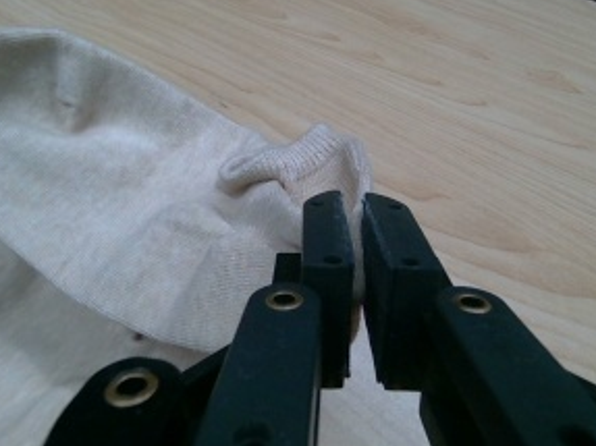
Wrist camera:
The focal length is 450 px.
Input: How much distance lies between the point at x=376, y=34 and the ribbed cuff near x=295, y=156, point to point? Round it.
Output: About 26 cm.
Input: Roughly how far is the point at x=160, y=272 from the point at x=69, y=343 in the actual scene? Round it.
Output: About 7 cm.
Input: How much more distant than the ribbed cuff near x=295, y=156 is the point at x=376, y=34? Round it.
Output: About 22 cm.
Input: Report the point-to-point distance between the point at x=225, y=382 and the point at x=356, y=268. Round it.
Output: About 4 cm.
